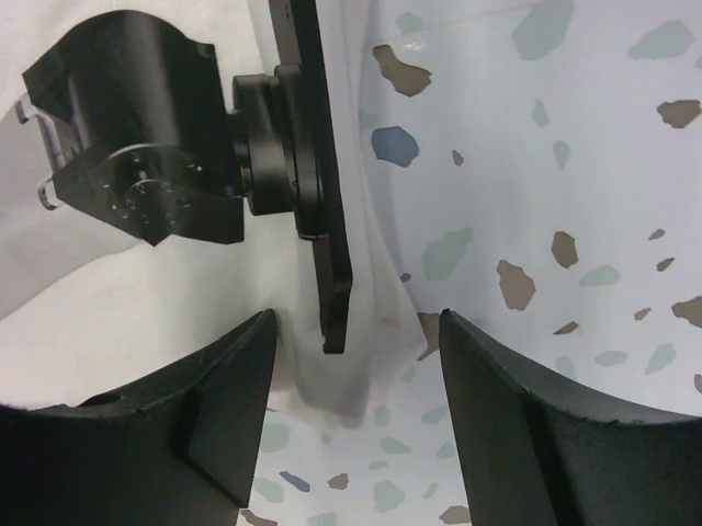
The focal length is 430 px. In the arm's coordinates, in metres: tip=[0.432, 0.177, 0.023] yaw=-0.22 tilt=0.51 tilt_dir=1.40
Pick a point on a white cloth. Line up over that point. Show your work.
White cloth: pixel (143, 306)
Where the gripper would land: (356, 318)
Offset right in the image ≈ -0.066 m
Offset up in the image ≈ 0.012 m
Image right, in the arm's axes = (cos(yaw), sin(yaw)) = (cos(-0.22), sin(-0.22)) = (0.976, -0.218)
Image up, in the arm's axes = (-sin(yaw), cos(yaw)) = (0.218, 0.976)
Move = offset right × image right + offset up × image up = -0.066 × (0.976, -0.218) + 0.012 × (0.218, 0.976) = (-0.062, 0.026) m
Target = tip + move = (0.432, 0.177) + (-0.062, 0.026) = (0.370, 0.203) m
Length of the move = √((-0.062)² + 0.026²) = 0.067 m
Lined up before the move (within 0.02 m)? 0.067 ≥ 0.02, so no
